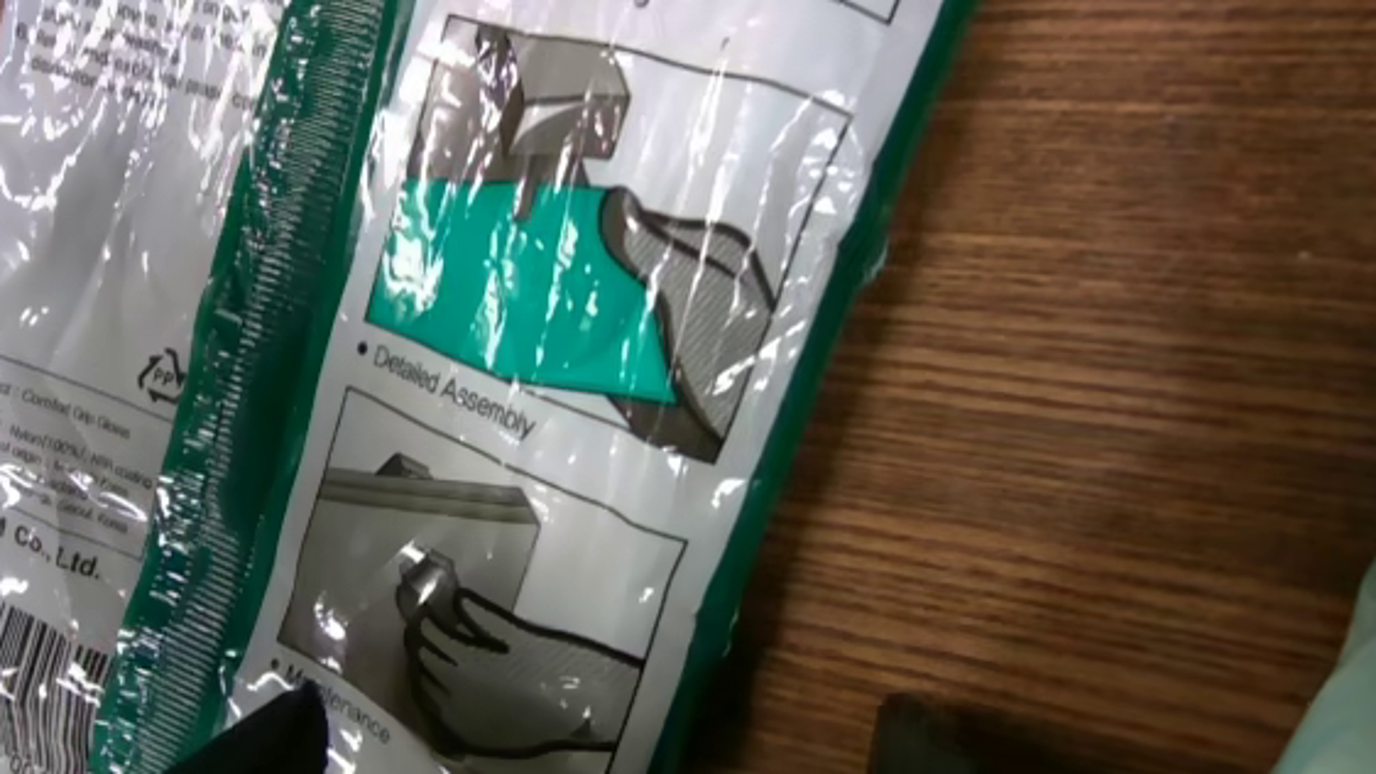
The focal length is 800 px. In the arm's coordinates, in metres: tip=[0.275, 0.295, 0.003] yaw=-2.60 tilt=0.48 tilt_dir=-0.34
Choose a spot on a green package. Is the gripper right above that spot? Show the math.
Green package: pixel (532, 273)
Spot straight below the gripper: (595, 730)
Error right in the image ≈ -0.007 m
Error up in the image ≈ 0.054 m
Image right, in the arm's axes = (cos(yaw), sin(yaw)) = (cos(-2.60), sin(-2.60)) = (-0.857, -0.516)
Image up, in the arm's axes = (-sin(yaw), cos(yaw)) = (0.516, -0.857)
Move = error right · image right + error up · image up = -0.007 · (-0.857, -0.516) + 0.054 · (0.516, -0.857) = (0.034, -0.043) m
Target = tip + move = (0.275, 0.295) + (0.034, -0.043) = (0.309, 0.252) m
Distance to move = √(0.034² + (-0.043)²) = 0.055 m
Lined up (within 0.02 m)? 0.055 ≥ 0.02, so no
